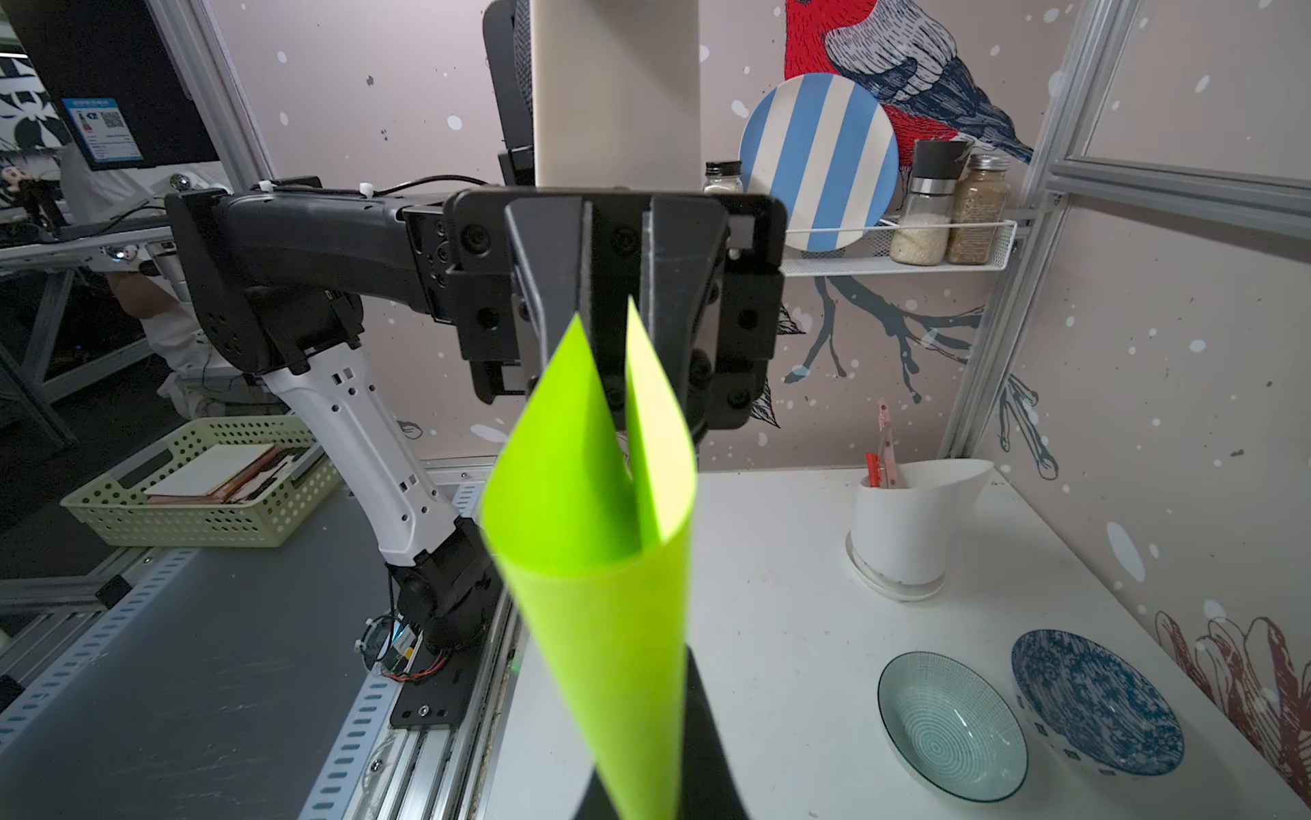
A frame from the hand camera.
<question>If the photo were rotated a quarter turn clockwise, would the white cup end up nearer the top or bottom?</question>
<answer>bottom</answer>
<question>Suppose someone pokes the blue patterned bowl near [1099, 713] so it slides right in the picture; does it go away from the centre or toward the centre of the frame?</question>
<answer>away from the centre</answer>
